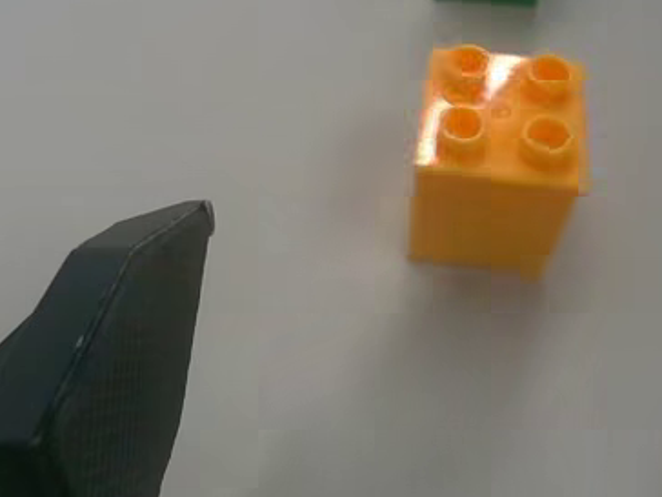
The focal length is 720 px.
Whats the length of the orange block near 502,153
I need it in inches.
1.8 inches

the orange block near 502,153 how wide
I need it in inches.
1.2 inches

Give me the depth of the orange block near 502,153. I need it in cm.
13.3 centimetres

